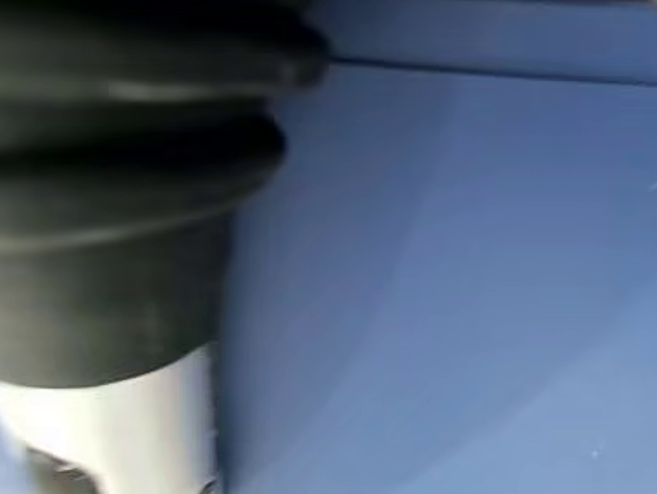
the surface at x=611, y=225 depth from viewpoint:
4 inches
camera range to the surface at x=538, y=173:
4 inches
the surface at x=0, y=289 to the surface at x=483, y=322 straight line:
3 inches
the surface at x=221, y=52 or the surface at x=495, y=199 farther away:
the surface at x=495, y=199
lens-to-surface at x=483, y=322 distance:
4 inches
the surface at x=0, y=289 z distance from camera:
3 inches
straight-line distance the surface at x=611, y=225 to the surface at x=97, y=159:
3 inches
